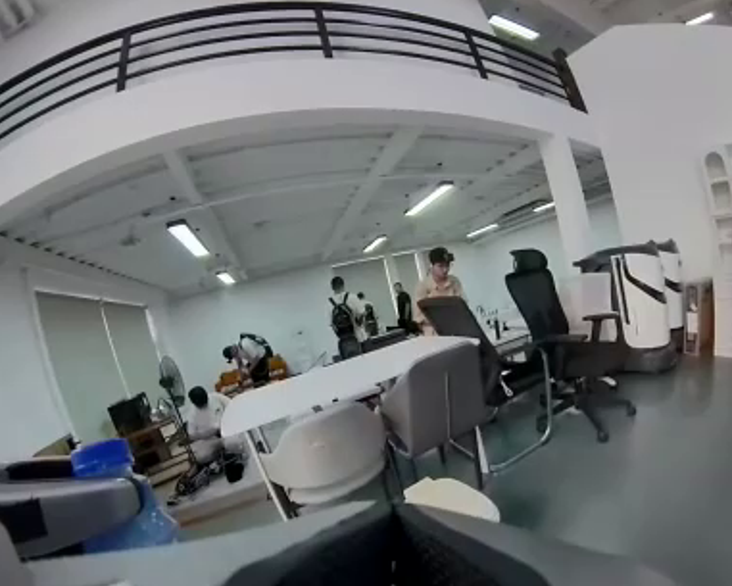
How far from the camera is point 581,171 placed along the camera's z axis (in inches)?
166.22

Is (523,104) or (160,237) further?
(160,237)

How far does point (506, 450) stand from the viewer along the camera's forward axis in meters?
1.45

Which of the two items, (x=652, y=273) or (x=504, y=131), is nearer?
(x=652, y=273)

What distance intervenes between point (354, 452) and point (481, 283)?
5.71 metres

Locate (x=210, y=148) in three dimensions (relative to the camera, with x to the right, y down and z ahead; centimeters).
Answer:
(-131.1, -125.6, 230.7)

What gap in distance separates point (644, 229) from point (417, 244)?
3735 mm

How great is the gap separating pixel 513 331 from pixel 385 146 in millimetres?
2325

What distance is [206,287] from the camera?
5.18m

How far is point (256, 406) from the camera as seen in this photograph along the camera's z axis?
1.16 m

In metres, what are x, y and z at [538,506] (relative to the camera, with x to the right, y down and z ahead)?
(0.771, 0.924, 0.926)

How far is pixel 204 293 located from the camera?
518.1cm

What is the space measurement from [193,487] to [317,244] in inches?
166.18

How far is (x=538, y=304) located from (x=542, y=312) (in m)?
0.06

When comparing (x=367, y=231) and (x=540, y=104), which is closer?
(x=540, y=104)

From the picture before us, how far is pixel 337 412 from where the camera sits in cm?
77.6

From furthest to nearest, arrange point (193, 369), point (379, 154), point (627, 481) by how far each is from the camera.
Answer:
point (193, 369)
point (379, 154)
point (627, 481)

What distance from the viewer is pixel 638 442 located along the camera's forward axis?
40.89 inches

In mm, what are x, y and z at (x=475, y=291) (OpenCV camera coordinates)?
(2277, -90, 5851)

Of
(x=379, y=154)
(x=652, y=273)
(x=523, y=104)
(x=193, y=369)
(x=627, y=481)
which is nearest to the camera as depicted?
(x=627, y=481)

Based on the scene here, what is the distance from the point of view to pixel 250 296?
5.38 m

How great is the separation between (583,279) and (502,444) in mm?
1581

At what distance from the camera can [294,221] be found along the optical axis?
4.81 metres
